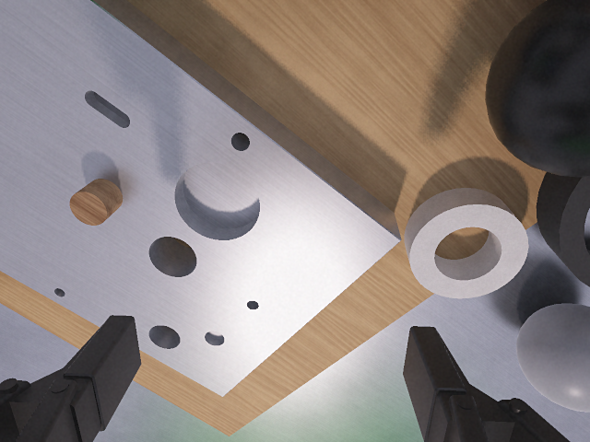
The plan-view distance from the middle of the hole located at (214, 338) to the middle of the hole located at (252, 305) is 36 millimetres.
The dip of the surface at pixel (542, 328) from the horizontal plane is 88°.
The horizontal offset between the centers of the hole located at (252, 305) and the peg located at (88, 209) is 93 millimetres.
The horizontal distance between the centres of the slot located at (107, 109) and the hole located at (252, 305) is 119 millimetres.
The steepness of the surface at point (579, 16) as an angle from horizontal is 63°.
